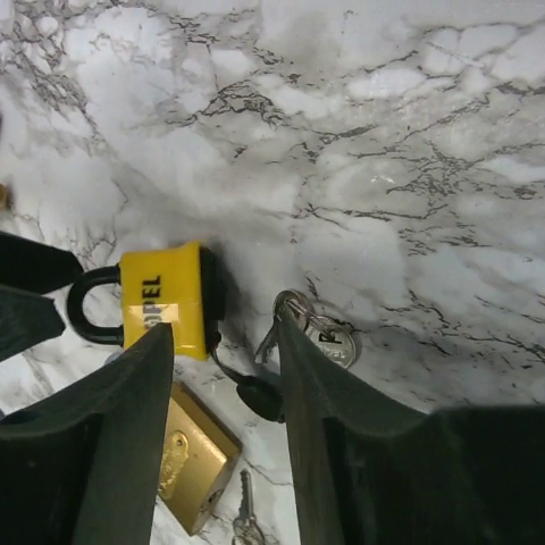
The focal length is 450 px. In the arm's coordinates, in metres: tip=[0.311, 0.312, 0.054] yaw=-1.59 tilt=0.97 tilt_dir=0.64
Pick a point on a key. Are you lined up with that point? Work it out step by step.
Key: at (245, 525)
Where the gripper would land if lowered straight down: (294, 312)
Offset right in the image ≈ -0.032 m
Offset up in the image ≈ -0.116 m
Image right, in the arm's axes = (cos(yaw), sin(yaw)) = (cos(-1.59), sin(-1.59)) = (-0.019, -1.000)
Image up, in the arm's axes = (-sin(yaw), cos(yaw)) = (1.000, -0.019)
Move = offset right × image right + offset up × image up = -0.032 × (-0.019, -1.000) + (-0.116) × (1.000, -0.019) = (-0.115, 0.034) m
Goal = tip + move = (0.311, 0.312) + (-0.115, 0.034) = (0.196, 0.346) m
Length of the move = √((-0.115)² + 0.034²) = 0.120 m
Lined up (within 0.02 m)? 0.120 ≥ 0.02, so no
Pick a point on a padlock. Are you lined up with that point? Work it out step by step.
Padlock: at (172, 286)
Where the gripper would land if lowered straight down: (294, 312)
Offset right in the image ≈ -0.040 m
Offset up in the image ≈ 0.009 m
Image right, in the arm's axes = (cos(yaw), sin(yaw)) = (cos(-1.59), sin(-1.59)) = (-0.019, -1.000)
Image up, in the arm's axes = (-sin(yaw), cos(yaw)) = (1.000, -0.019)
Move = offset right × image right + offset up × image up = -0.040 × (-0.019, -1.000) + 0.009 × (1.000, -0.019) = (0.010, 0.040) m
Goal = tip + move = (0.311, 0.312) + (0.010, 0.040) = (0.321, 0.352) m
Length of the move = √(0.010² + 0.040²) = 0.041 m
Lined up (within 0.02 m)? 0.041 ≥ 0.02, so no
